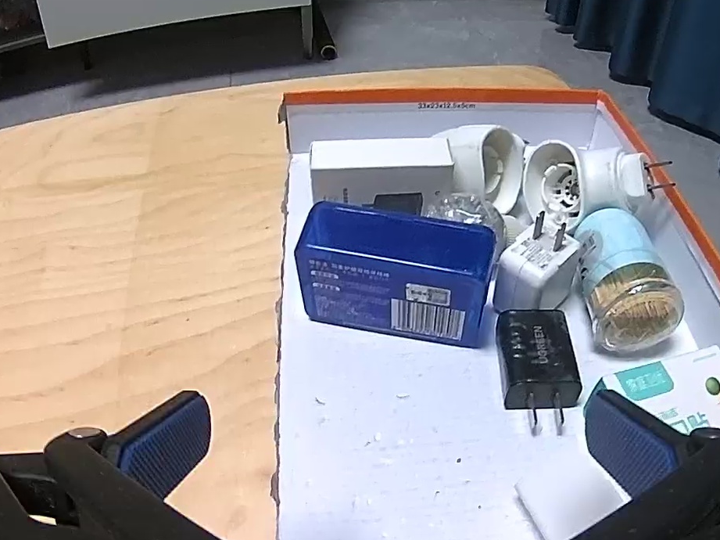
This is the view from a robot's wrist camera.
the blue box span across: 6.1 cm
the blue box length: 9.2 cm
